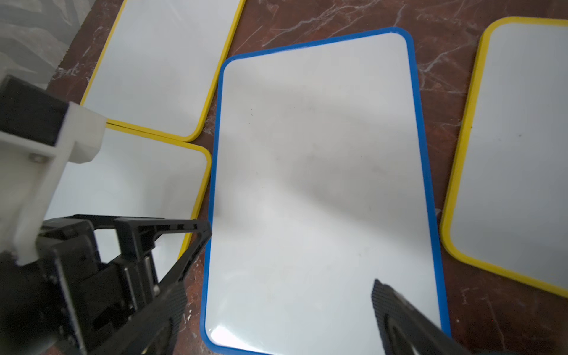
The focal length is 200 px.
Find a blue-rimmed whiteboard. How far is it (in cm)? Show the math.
Pixel: (322, 215)
Edge pixels: (209, 212), (431, 185)
Size in pixels = sqrt((431 - 209)**2 + (212 - 185)**2) = 224 px
Real size ~ 21.5 cm
Distance from the camera = focal length * real size / size in pixels = 200 * 21.5 / 224 = 19.2 cm
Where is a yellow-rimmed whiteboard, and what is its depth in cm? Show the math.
Pixel: (503, 228)
Edge pixels: (504, 18), (504, 275)
Size in pixels = 275 - 18 = 257 px
Real size ~ 21.2 cm
Distance from the camera = focal length * real size / size in pixels = 200 * 21.2 / 257 = 16.5 cm
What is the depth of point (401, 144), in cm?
18.7
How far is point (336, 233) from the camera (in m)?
0.185
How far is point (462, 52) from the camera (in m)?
0.192
